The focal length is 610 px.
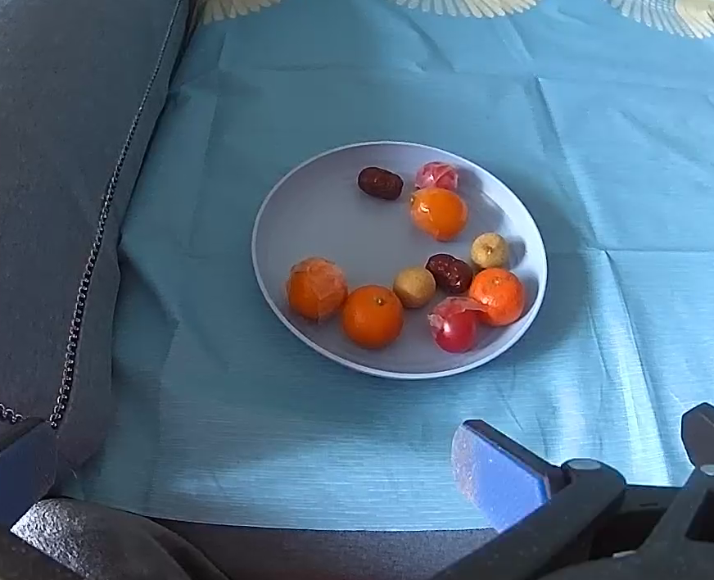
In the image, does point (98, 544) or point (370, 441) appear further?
point (370, 441)

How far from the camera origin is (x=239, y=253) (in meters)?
0.41

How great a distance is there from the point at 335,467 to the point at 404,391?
0.207 ft

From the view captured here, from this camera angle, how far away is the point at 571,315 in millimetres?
403

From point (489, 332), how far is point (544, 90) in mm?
289

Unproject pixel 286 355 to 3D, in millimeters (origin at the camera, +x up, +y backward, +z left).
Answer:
(-40, -367, 43)

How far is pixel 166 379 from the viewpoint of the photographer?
349mm

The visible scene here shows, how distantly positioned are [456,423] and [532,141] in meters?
0.27

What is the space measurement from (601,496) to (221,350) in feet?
0.99

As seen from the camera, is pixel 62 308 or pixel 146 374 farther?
pixel 146 374

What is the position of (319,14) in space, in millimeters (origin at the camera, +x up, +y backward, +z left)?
(294, -604, 33)

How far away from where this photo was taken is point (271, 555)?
306 millimetres

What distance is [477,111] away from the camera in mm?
522

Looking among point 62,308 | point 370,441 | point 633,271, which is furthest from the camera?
point 633,271

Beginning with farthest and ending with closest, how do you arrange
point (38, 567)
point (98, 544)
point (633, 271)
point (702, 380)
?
point (633, 271), point (702, 380), point (98, 544), point (38, 567)

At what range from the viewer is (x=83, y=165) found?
0.36 m

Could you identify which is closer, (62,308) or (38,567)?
(38,567)

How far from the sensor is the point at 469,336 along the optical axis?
1.206ft

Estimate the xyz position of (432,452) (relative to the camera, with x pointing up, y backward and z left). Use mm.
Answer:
(-93, -343, -45)

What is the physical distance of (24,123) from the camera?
30.7 centimetres

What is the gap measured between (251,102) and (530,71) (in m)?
0.28

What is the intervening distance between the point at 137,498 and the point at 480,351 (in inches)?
8.71

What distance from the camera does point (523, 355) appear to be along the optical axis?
1.262ft
